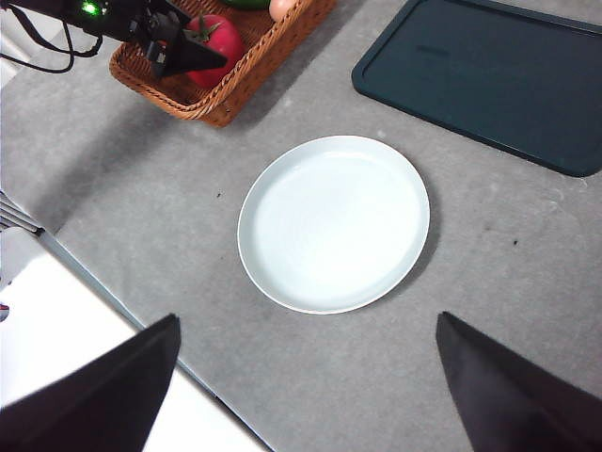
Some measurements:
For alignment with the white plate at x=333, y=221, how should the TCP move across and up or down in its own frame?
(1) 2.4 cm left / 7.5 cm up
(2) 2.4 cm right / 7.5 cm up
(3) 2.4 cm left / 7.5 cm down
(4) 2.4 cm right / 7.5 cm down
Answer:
(4)
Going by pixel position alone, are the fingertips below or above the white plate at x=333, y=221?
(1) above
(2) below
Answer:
(2)
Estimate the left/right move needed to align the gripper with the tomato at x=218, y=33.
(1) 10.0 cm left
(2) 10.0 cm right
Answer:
(1)
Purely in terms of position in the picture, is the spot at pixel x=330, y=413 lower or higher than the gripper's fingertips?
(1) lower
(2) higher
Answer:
(1)
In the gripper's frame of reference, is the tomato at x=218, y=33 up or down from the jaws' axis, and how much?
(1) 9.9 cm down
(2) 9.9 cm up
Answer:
(2)
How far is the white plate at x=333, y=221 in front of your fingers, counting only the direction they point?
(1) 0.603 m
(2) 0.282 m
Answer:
(2)
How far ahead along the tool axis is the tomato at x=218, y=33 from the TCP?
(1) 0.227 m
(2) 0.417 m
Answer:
(2)
